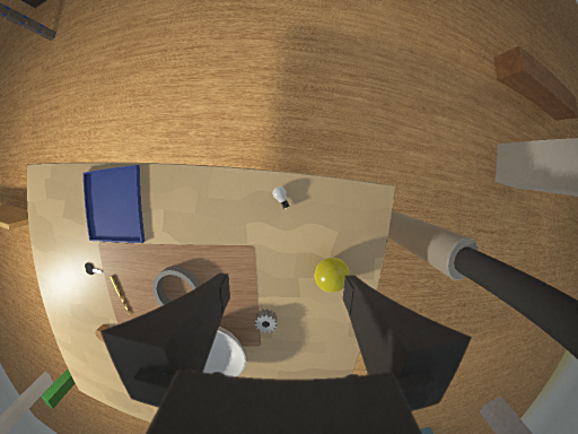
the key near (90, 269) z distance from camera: 0.399 meters.
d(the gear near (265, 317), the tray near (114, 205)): 0.350 meters.
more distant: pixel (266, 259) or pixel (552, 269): Pixel (552, 269).
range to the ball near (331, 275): 0.352 meters.
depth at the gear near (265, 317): 0.395 meters.
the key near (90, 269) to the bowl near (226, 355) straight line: 0.348 meters.
